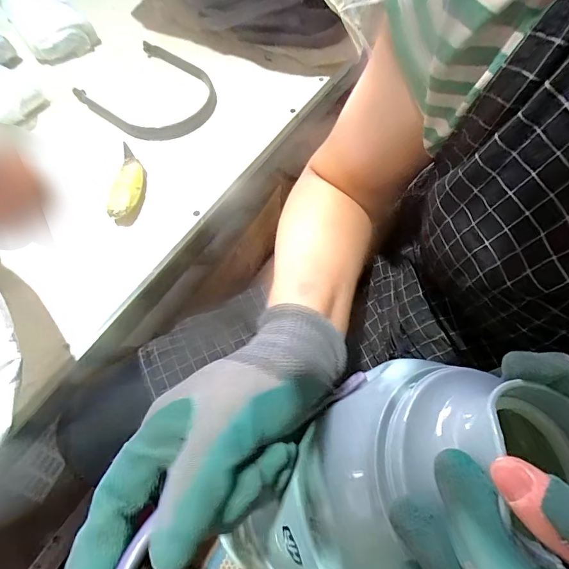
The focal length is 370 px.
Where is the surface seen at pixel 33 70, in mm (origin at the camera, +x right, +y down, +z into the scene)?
(-443, -379, 657)

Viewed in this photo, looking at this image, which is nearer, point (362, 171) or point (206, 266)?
point (362, 171)

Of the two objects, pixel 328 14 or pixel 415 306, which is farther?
pixel 328 14

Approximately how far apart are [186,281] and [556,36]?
2.292ft

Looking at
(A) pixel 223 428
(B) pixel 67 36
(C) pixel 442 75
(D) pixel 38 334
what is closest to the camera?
(A) pixel 223 428

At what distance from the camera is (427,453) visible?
0.548ft

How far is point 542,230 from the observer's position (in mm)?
204

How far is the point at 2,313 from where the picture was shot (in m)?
0.34

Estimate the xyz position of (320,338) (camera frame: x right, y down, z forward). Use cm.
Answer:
(2.2, 3.3, 22.7)

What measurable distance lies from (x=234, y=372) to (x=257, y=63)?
661mm

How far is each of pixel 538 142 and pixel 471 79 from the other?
51 mm

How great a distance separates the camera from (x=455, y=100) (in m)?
0.22

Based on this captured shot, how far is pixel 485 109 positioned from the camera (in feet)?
0.67

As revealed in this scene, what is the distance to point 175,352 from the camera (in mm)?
393

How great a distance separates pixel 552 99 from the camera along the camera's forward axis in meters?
0.18

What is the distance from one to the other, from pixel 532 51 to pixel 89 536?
30.3 cm

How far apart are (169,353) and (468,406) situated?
0.30 meters

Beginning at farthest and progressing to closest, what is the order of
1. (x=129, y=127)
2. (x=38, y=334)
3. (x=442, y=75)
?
(x=129, y=127) → (x=38, y=334) → (x=442, y=75)

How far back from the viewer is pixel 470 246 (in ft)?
0.80

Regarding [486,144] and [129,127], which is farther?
[129,127]

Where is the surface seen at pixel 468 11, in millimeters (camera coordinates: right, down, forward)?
(89, -131, 179)

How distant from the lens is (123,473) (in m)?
0.18

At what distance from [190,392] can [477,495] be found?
135mm
